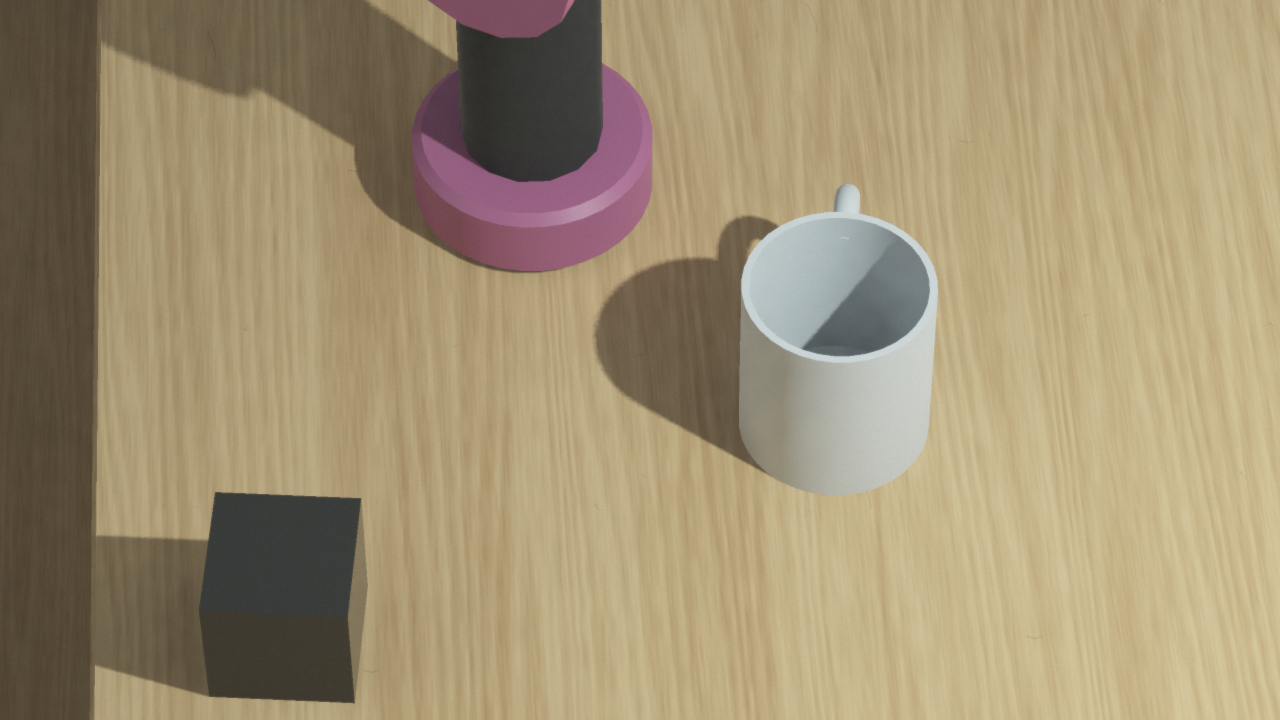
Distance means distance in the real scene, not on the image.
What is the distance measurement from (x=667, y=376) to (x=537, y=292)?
68mm

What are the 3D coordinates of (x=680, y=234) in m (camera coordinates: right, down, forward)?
(0.016, -0.051, 2.028)

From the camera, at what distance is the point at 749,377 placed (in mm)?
1921

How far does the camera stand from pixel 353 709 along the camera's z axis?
1880 mm

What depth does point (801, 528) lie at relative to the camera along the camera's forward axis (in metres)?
1.933

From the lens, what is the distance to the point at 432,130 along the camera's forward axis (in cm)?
201.7

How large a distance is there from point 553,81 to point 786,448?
17.1 centimetres

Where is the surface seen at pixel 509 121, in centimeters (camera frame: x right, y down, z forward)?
(-5.2, -9.4, 197.3)

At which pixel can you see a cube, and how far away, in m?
(284, 597), 1.844 m

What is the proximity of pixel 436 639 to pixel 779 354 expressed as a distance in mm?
170

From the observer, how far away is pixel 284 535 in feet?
6.110

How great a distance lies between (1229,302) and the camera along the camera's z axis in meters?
2.004

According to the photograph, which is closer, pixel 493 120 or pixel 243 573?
pixel 243 573

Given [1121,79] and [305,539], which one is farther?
[1121,79]

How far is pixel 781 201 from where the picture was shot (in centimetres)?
203.9

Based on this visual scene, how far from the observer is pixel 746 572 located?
192.0 centimetres

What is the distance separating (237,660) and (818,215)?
11.14 inches
